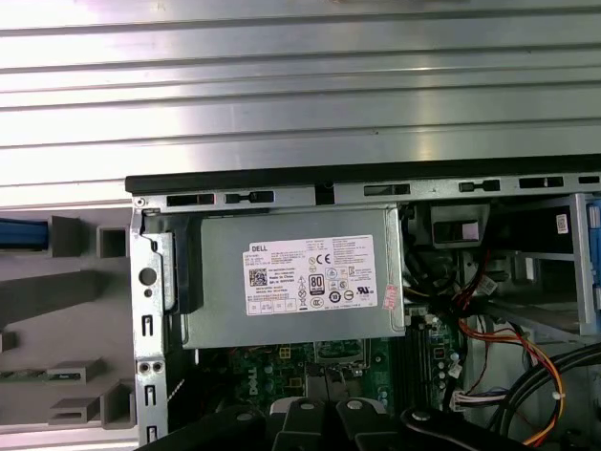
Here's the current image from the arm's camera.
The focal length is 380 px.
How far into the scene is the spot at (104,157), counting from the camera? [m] 0.380 m
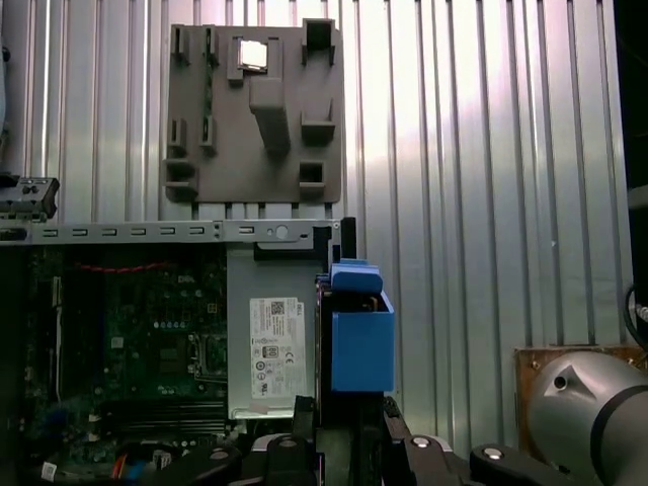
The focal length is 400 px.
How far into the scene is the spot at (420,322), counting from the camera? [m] 0.476 m
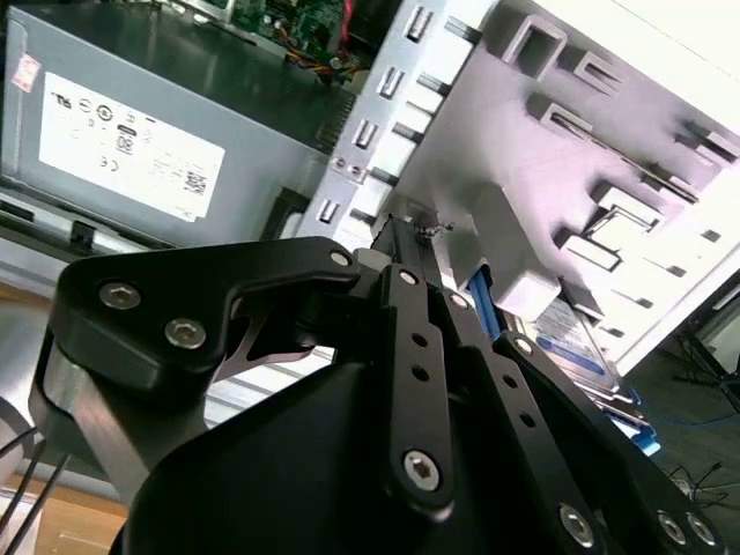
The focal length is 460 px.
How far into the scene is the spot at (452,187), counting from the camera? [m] 0.366 m
